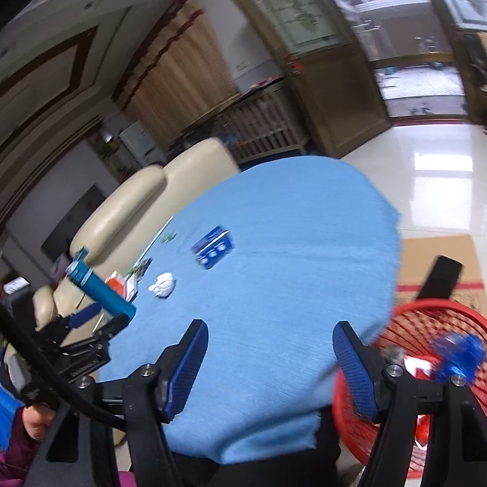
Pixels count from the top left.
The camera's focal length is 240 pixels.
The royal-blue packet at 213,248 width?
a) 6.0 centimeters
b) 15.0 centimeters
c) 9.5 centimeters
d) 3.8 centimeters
c
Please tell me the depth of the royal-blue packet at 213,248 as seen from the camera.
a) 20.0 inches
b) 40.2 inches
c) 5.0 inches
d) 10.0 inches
a
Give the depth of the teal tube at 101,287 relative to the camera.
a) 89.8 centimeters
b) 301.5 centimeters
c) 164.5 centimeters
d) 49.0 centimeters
d
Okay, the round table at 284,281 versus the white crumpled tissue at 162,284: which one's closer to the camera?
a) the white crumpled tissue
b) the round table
b
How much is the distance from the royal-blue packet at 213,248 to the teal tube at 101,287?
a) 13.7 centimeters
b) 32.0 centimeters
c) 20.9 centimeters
b
